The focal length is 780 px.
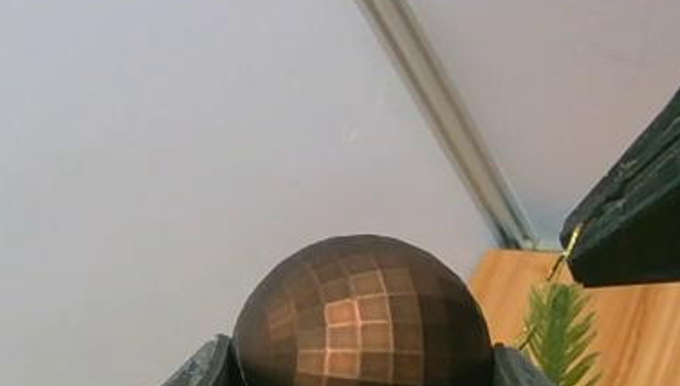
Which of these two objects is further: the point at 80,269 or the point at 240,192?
the point at 240,192

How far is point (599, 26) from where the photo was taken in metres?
0.643

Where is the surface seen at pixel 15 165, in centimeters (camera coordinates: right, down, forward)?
(-20.5, -1.7, 50.5)

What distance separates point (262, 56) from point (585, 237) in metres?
0.517

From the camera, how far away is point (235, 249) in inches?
24.68

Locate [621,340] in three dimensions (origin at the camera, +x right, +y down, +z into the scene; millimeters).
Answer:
(256, 134, 689)

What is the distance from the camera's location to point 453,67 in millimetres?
760

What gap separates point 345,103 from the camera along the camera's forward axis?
717 mm

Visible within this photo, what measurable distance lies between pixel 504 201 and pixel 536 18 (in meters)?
0.244

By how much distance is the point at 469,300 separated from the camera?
0.137 m

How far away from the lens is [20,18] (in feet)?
1.676

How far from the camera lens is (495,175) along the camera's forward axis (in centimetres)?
83.8

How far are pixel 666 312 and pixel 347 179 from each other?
314 millimetres

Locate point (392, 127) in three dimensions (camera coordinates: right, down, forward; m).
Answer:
(0.052, -0.062, 0.763)

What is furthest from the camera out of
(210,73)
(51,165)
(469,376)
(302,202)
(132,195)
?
(302,202)

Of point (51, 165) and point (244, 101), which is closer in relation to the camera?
point (51, 165)

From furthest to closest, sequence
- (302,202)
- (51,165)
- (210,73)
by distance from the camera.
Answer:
(302,202)
(210,73)
(51,165)

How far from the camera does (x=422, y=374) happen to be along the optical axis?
123mm

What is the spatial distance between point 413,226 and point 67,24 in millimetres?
387

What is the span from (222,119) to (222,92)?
0.021m

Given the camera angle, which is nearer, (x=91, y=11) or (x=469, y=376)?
(x=469, y=376)

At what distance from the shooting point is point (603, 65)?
66.9 centimetres

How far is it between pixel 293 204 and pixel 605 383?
315mm
